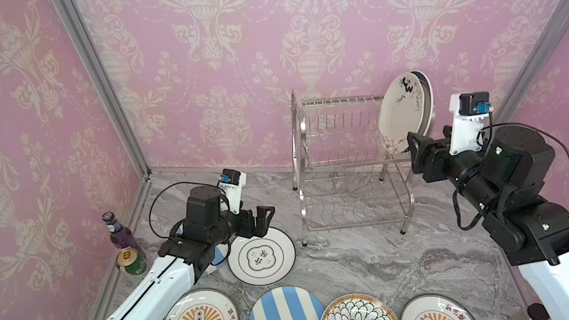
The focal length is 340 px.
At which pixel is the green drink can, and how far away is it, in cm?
(133, 261), 88.1 cm
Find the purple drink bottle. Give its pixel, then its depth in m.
(121, 236), 0.895 m
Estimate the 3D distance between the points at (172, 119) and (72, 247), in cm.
48.5
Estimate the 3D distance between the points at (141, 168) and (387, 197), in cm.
87.8
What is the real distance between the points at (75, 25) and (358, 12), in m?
0.71
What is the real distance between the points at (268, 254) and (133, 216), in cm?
50.7
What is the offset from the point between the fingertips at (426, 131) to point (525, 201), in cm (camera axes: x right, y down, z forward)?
6.6, 12.9, -16.6
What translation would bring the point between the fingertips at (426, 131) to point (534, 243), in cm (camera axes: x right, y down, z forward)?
4.3, 17.9, -21.5
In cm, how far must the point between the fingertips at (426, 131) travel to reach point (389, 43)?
41.1
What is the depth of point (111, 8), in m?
0.85
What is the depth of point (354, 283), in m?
0.96
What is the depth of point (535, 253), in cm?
41.3
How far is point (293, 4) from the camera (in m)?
0.84
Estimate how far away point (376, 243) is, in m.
1.04
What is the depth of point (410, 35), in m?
0.90
